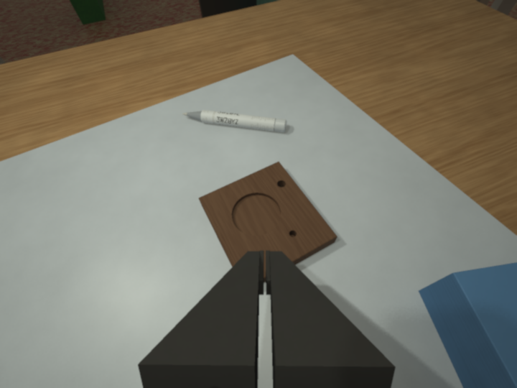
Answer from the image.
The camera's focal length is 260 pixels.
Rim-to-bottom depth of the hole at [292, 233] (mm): 8
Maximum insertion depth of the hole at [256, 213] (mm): 4
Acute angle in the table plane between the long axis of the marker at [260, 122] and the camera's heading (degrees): 73
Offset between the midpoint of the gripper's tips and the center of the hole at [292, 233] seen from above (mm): 34
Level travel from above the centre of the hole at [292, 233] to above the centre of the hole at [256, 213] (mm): 32
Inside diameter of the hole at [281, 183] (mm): 7
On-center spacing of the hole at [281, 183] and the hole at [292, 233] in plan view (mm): 45
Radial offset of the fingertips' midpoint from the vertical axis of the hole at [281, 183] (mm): 74
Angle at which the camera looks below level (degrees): 57
